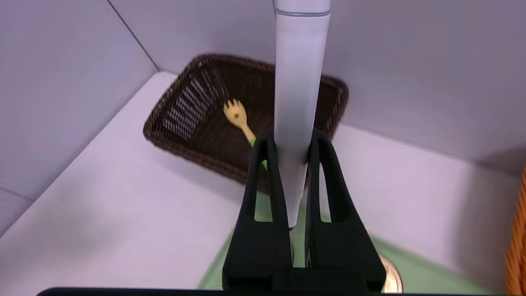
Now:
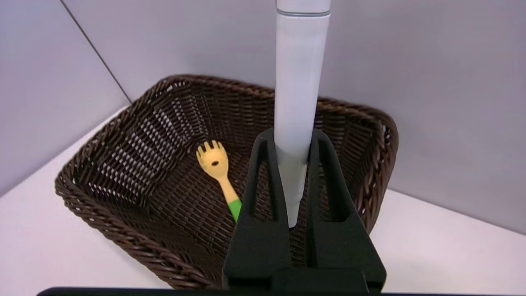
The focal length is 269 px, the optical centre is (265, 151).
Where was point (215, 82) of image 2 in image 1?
[233, 60]
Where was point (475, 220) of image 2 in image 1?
[401, 143]
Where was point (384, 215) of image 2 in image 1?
[347, 143]
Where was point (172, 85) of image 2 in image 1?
[202, 61]
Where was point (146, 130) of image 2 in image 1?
[187, 94]
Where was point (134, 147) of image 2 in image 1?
[182, 108]
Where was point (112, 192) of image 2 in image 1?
[174, 139]
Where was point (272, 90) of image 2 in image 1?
[274, 67]
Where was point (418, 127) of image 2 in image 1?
[362, 88]
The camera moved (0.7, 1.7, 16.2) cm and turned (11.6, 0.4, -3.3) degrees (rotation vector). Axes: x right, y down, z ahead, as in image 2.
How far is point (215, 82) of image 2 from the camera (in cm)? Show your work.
Same point in image 1: (233, 60)
Lens distortion: small
With the camera's turn undone = (233, 60) rotated by (-11.6, -0.4, 3.3) degrees = (236, 116)
Disparity in y = 116 - 82 = 34 px
Pixels from centre = 116 - 151 = -35 px
Depth = (focal length · move down - pixels from centre · move ahead) / disparity = (269 · 1.7 - (-35) · 16.2) / 34 = (457.3 - (-567)) / 34 = 1024.3 / 34 = 30.1 cm
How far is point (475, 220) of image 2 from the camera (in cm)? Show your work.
Same point in image 1: (401, 143)
Lens distortion: small
With the camera's turn undone = (401, 143) rotated by (-11.6, -0.4, 3.3) degrees = (400, 206)
Disparity in x = 400 - 475 = -75 px
Pixels from centre = 400 - 265 = 135 px
Depth = (focal length · move right - pixels from centre · move ahead) / disparity = (269 · 0.7 - 135 · 16.2) / (-75) = (188.3 - 2187) / (-75) = -1998.7 / (-75) = 26.6 cm
